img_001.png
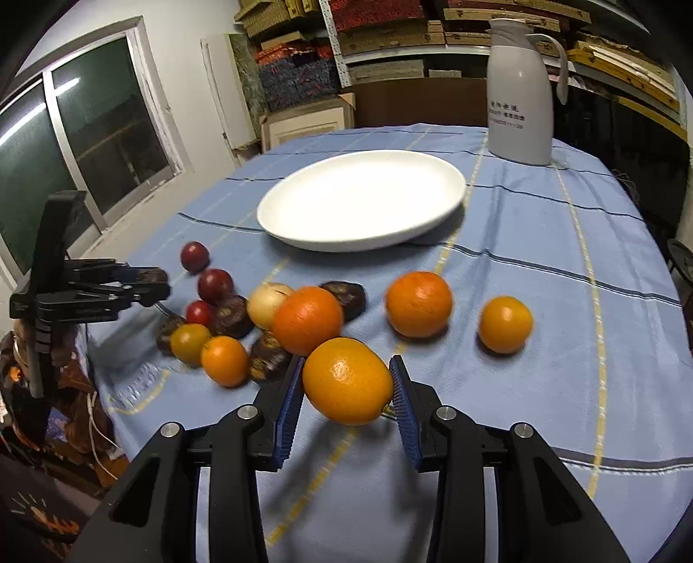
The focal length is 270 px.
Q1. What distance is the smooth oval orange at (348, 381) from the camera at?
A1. 10 centimetres

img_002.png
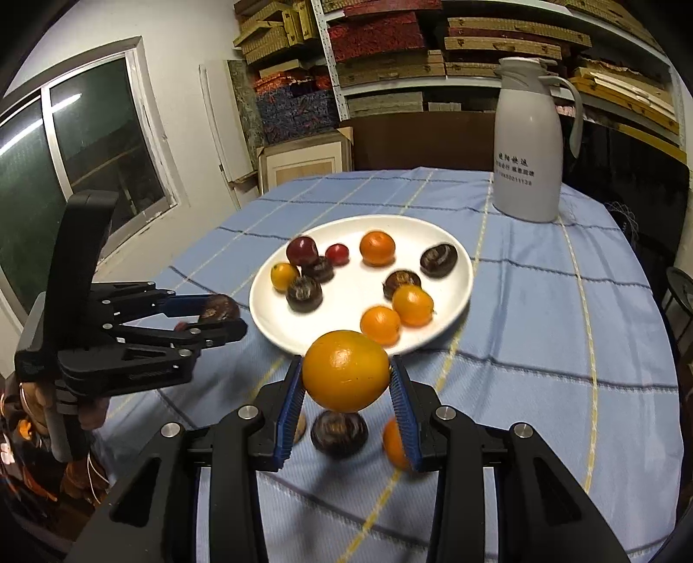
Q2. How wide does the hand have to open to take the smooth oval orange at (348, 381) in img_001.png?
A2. 4 centimetres

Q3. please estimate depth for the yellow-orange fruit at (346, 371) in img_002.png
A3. 10 centimetres

